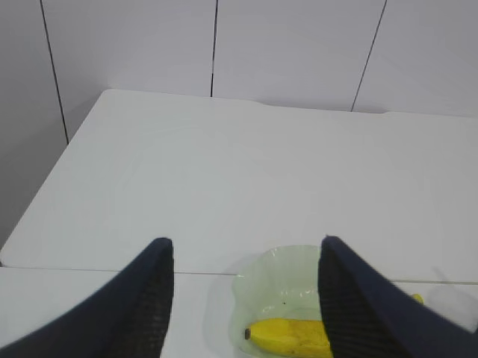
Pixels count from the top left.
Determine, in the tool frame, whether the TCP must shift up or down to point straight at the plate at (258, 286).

For pointing at the plate at (258, 286), the required vertical shift in the end effector's frame is down.

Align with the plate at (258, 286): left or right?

Compared with the jaws, the plate at (258, 286) is off to the right.

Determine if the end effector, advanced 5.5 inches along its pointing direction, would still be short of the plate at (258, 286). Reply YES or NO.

YES

